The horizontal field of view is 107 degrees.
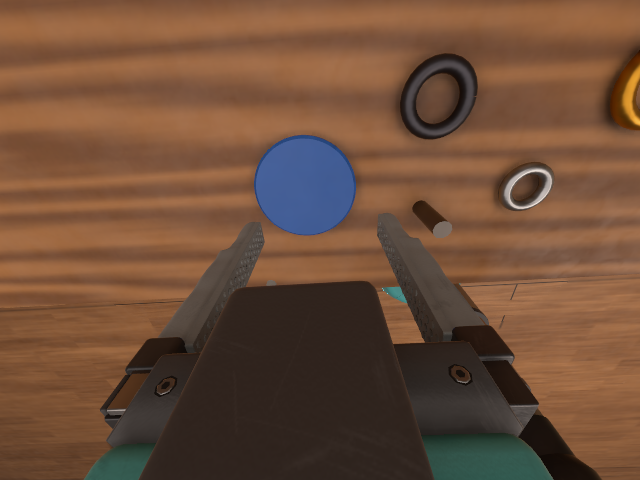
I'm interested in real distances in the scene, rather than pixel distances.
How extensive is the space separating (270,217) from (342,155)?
117mm

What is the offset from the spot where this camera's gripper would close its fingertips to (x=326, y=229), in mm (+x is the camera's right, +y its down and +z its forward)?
(9, -6, 144)

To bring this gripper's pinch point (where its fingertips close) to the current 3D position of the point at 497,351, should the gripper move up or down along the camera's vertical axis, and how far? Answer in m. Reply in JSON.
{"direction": "down", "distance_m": 0.039}

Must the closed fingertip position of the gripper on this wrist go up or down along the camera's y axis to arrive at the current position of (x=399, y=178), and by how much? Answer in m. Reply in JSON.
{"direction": "up", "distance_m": 0.066}

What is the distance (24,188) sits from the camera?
298 mm

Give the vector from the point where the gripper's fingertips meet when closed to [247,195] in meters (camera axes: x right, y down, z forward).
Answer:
(-0.091, -0.048, 0.132)

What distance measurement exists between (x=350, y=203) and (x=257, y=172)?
0.117 metres

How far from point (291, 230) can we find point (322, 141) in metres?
0.116

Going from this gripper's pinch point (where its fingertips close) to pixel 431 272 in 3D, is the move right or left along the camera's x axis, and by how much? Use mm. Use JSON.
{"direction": "right", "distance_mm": 48}

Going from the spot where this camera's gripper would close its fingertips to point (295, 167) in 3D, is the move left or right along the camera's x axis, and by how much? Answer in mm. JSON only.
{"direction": "left", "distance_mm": 28}

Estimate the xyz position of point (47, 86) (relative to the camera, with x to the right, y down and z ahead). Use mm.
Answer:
(-282, -159, 246)

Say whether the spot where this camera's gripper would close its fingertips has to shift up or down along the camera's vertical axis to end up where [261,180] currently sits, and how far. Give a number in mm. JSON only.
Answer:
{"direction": "up", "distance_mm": 62}

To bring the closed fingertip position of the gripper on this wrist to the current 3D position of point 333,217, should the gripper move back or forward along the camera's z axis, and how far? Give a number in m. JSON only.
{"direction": "forward", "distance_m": 0.136}

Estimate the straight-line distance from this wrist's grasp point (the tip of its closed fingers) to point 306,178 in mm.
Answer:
131

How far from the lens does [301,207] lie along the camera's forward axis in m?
0.298

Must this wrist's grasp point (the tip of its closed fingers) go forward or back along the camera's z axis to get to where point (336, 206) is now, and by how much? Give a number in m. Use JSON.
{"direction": "forward", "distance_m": 0.129}

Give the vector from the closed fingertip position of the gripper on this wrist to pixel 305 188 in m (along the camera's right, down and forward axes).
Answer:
(-0.017, -0.054, 0.118)

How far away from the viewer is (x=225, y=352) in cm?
3.7

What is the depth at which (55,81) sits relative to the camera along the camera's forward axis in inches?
9.62

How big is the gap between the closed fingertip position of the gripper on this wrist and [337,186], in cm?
13.1
